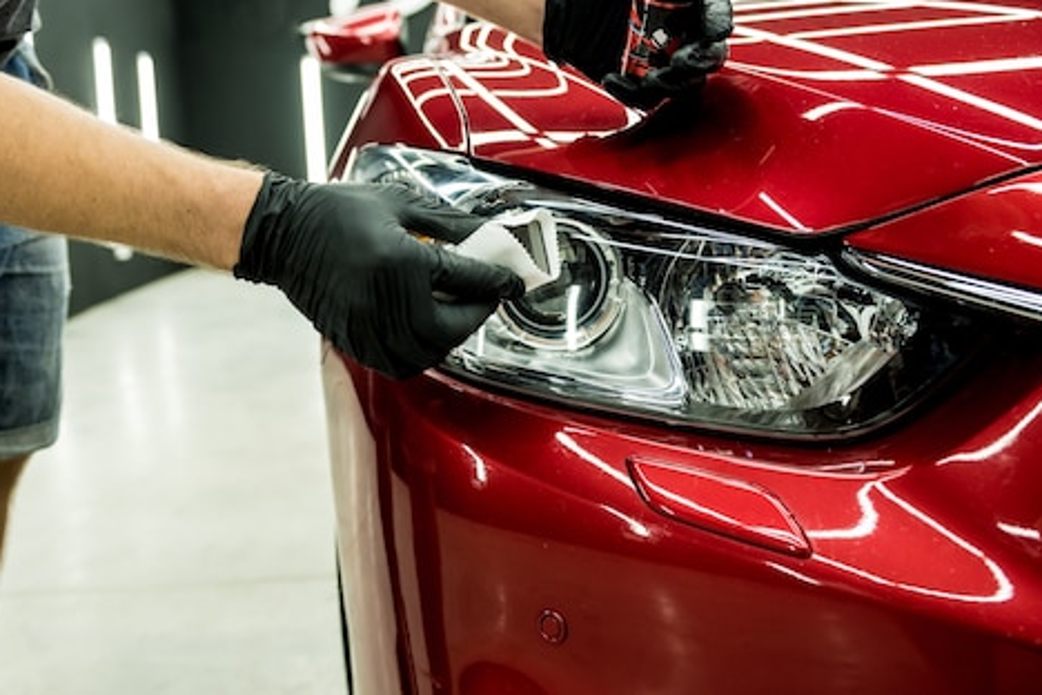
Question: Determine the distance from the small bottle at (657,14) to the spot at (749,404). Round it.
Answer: 37 cm

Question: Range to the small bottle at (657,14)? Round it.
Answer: 139 cm

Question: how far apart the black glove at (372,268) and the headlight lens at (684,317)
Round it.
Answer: 25 cm

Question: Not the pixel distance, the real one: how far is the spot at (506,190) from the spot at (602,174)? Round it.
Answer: 9 cm

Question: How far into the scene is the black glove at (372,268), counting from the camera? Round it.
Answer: 124 cm

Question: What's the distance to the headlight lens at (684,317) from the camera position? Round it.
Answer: 126 cm

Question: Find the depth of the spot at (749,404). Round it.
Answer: 123 cm

